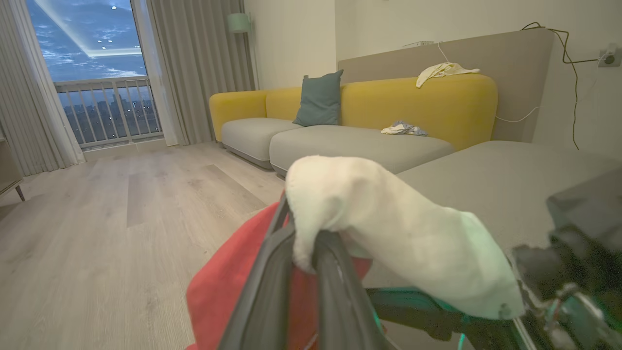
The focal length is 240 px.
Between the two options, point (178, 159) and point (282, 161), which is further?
point (178, 159)

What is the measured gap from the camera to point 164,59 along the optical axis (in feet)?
10.505

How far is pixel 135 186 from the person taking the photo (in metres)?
1.926

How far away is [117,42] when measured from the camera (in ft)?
9.940

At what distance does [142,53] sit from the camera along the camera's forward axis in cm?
317.8

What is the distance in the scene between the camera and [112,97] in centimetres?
310.2

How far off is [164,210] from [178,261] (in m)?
0.602

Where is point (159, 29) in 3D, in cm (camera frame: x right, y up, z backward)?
(-200.5, 184.1, -309.8)

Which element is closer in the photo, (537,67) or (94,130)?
(537,67)

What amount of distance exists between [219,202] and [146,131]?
268.4cm

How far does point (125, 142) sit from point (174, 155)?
1.006m

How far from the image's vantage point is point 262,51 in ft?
11.957

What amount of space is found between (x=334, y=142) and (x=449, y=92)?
2.296 feet

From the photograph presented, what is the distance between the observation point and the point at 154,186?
1898 millimetres

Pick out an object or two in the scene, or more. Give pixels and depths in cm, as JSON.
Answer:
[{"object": "seat", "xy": [510, 180], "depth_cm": 65.5}, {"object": "yellow-backed sofa", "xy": [427, 97], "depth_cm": 141.2}]

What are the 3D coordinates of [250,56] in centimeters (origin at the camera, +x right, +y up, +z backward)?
(-97.4, 182.4, -389.2)

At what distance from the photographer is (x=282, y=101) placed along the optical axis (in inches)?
107.44

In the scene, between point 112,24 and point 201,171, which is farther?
point 112,24
